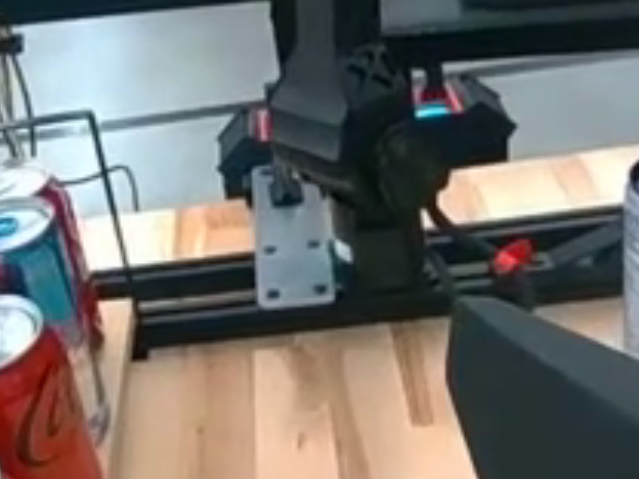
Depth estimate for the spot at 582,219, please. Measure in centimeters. 71.6 cm.
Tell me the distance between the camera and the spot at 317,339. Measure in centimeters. 66.2 cm.
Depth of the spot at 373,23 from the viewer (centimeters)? 58.9 cm.
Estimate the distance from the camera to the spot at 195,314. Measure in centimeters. 66.4 cm.
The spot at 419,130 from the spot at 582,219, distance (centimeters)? 15.5 cm.
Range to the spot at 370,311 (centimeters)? 66.7 cm.
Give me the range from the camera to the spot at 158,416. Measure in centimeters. 61.3 cm.
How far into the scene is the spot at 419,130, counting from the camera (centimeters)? 62.1 cm.
